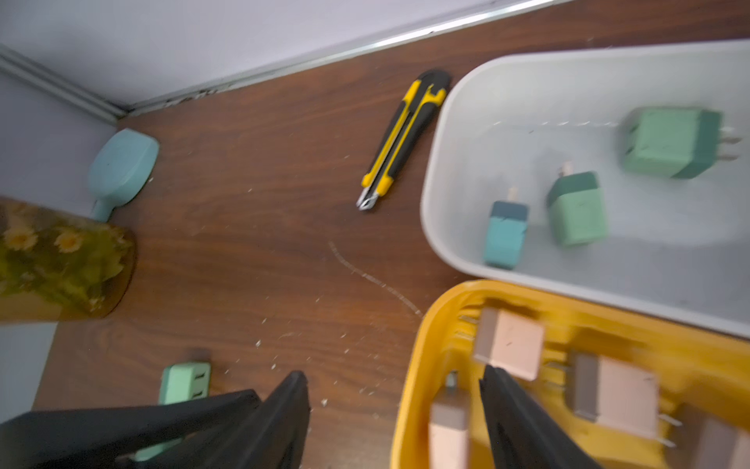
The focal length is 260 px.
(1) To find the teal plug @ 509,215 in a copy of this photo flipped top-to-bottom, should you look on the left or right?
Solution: Right
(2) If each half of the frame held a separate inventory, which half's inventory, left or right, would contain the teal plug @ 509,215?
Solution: Right
